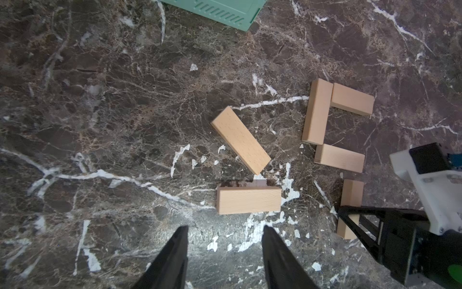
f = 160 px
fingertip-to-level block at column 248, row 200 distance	121 mm
